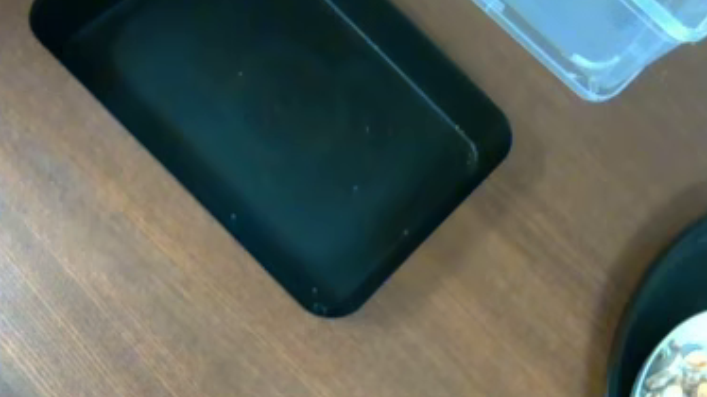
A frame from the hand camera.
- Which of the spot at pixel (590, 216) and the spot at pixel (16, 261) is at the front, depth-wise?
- the spot at pixel (16, 261)
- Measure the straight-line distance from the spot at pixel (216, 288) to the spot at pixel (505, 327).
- 19.7 centimeters
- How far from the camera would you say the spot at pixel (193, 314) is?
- 38.6 centimeters
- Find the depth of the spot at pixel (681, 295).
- 44.3 centimeters
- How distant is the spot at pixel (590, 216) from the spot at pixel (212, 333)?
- 28.3 centimeters
